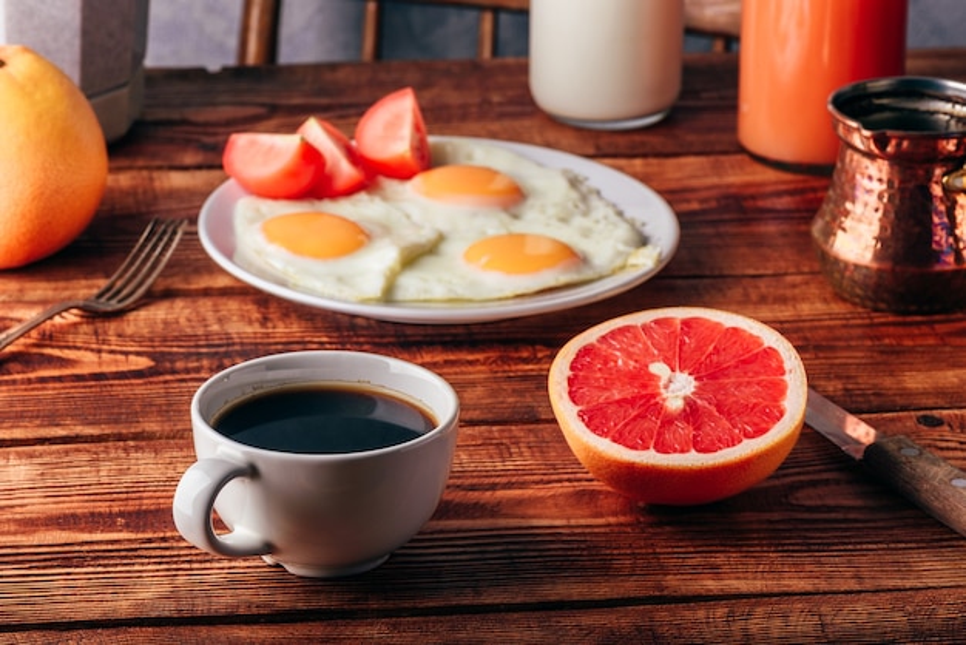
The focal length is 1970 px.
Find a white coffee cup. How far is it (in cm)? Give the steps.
Pixel: (318, 483)
Edge pixels: (173, 502), (454, 440)
Size in the image = √((454 - 173)² + (502 - 440)²) = 288 px
Actual size ≈ 10.7 cm
Distance = focal length × actual size / size in the image = 1970 × 10.7 / 288 = 73.2 cm
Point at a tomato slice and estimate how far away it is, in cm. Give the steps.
Pixel: (273, 164)
Edge pixels: (222, 155), (323, 172)
Size in the image = √((323 - 222)² + (172 - 155)²) = 102 px
Actual size ≈ 5.5 cm
Distance = focal length × actual size / size in the image = 1970 × 5.5 / 102 = 106.2 cm
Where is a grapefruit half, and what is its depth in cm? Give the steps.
Pixel: (678, 403)
Edge pixels: (551, 400), (804, 406)
Size in the image = √((804 - 551)² + (406 - 400)²) = 253 px
Actual size ≈ 10.3 cm
Distance = focal length × actual size / size in the image = 1970 × 10.3 / 253 = 80.2 cm
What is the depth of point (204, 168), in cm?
117.2
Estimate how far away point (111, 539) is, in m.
0.794
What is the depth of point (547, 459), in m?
0.846
